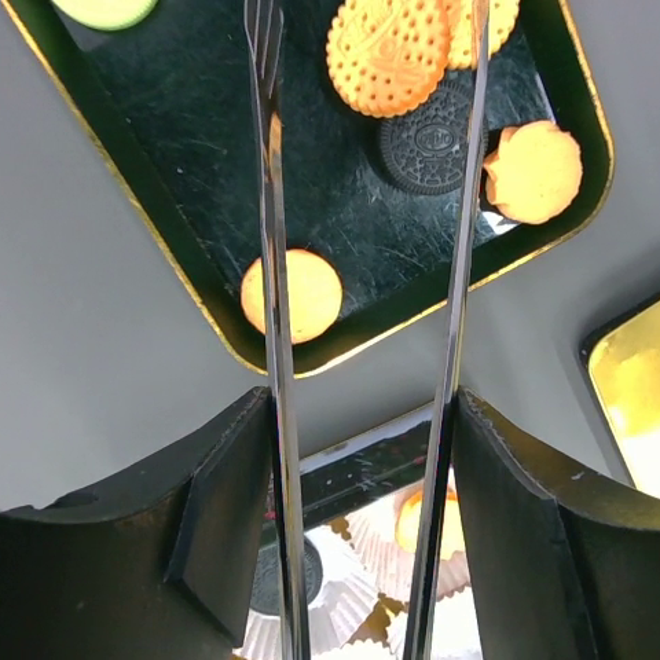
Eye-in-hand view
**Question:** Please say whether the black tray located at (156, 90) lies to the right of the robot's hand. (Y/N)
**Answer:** N

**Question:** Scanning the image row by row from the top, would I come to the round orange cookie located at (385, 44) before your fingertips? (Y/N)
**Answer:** Y

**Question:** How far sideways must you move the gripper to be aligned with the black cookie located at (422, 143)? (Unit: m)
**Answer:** 0.024 meters right

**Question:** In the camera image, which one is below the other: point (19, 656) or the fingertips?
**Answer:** point (19, 656)

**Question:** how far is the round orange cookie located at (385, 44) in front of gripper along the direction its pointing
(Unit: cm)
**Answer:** 12.6 centimeters

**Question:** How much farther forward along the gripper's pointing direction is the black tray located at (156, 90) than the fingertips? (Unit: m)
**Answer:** 0.128 meters

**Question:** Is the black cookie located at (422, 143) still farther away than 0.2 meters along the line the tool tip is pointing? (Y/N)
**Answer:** N

